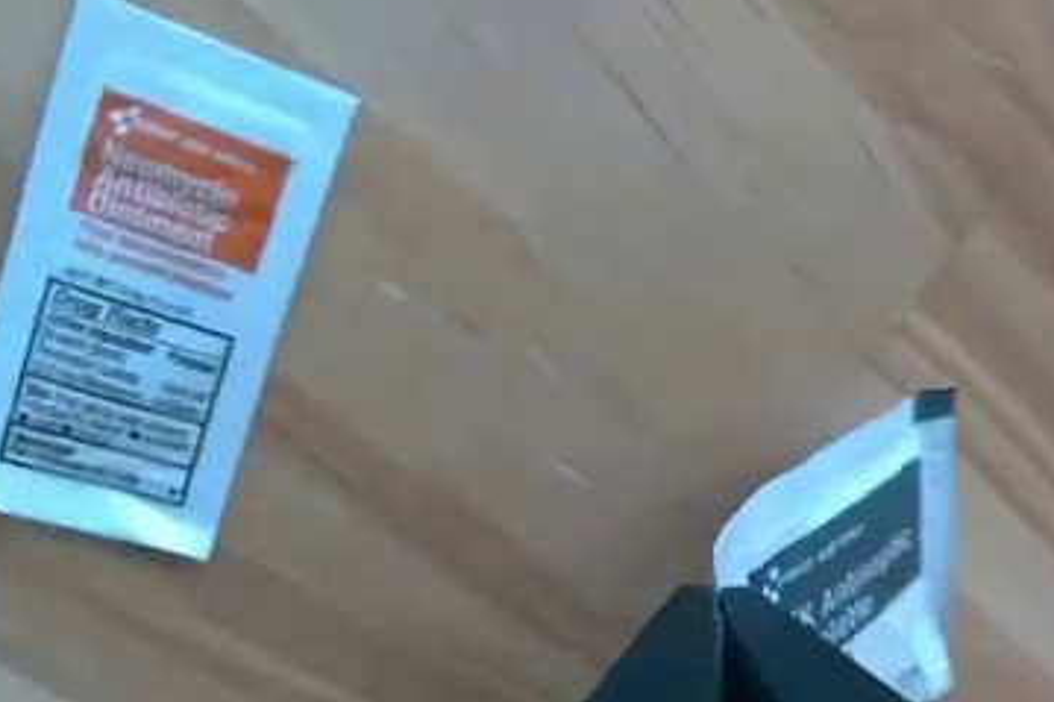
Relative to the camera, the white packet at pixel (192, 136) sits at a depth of 11.9 cm.
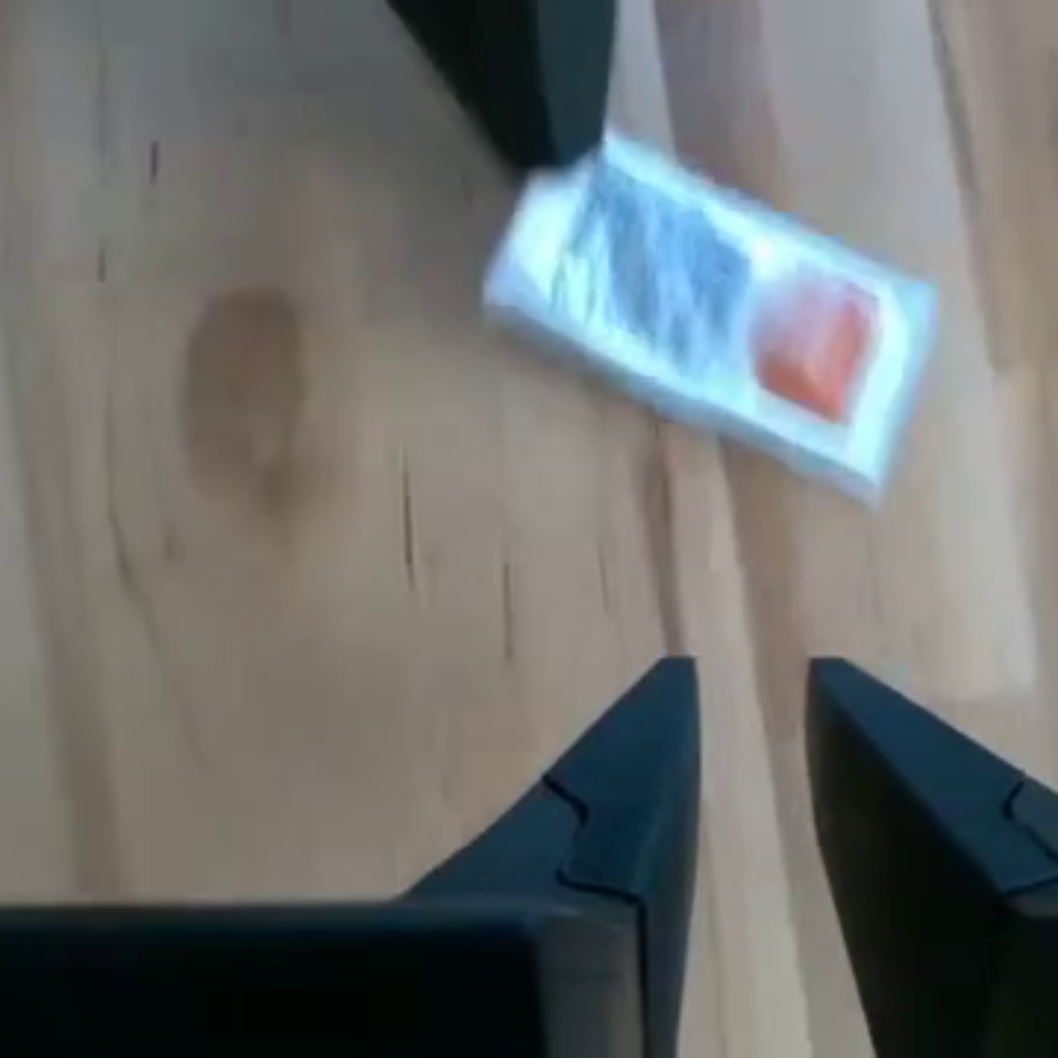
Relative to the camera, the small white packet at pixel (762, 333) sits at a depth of 14.2 cm.
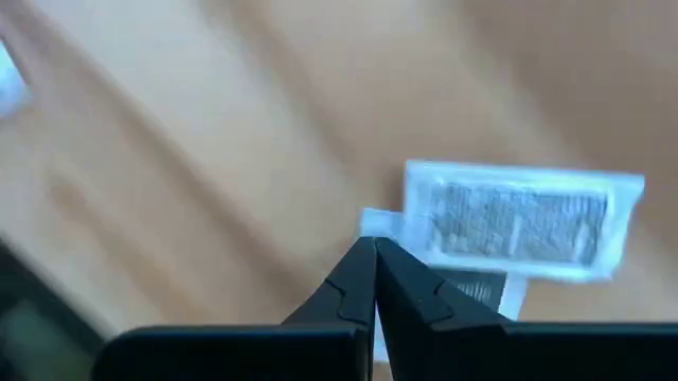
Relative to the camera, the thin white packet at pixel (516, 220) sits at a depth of 10.7 cm.
